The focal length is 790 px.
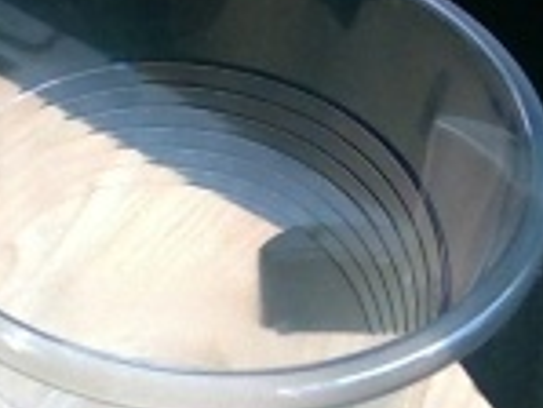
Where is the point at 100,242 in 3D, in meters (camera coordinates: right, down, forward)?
(-0.033, 0.007, 0.149)

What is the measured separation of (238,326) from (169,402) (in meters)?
0.10

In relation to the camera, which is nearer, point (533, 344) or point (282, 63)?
point (533, 344)

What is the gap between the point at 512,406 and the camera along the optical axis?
0.09 m

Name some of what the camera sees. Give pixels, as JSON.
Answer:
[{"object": "clear plastic cup", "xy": [198, 162]}]

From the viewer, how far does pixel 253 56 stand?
126 mm

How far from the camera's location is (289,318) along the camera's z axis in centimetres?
15.5

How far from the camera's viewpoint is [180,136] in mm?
140

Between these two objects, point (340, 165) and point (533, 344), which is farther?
point (340, 165)

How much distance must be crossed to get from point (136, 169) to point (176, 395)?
8.5 cm

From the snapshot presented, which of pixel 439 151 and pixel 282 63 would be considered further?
pixel 282 63

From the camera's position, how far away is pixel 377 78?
0.11 m

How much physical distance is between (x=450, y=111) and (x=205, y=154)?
0.05 metres

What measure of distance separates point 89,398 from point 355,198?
2.77 inches

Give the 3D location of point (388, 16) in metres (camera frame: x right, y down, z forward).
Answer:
(0.014, -0.024, 0.104)

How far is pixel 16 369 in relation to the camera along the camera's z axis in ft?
0.21

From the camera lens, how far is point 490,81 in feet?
0.31

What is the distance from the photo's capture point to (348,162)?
0.13 meters
